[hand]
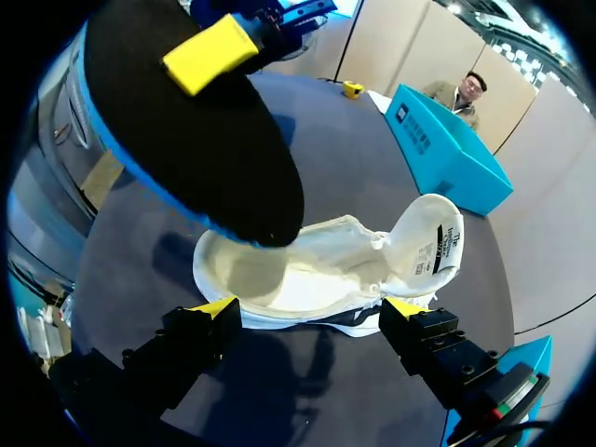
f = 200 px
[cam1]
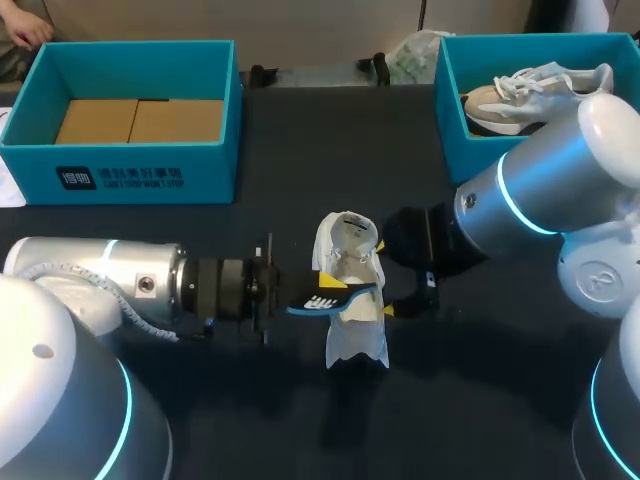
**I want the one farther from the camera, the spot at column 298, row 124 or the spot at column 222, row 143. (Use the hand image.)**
the spot at column 298, row 124

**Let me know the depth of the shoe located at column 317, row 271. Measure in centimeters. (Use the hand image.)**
21.7 centimetres

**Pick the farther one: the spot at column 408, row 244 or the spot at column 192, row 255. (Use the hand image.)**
the spot at column 192, row 255

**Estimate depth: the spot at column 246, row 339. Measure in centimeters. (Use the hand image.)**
18.6 centimetres

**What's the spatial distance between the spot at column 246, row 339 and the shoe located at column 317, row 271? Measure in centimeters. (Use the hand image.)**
11.4 centimetres

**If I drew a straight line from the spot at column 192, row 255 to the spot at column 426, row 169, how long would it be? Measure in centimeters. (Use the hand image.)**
45.6 centimetres

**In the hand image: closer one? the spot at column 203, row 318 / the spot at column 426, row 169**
the spot at column 203, row 318

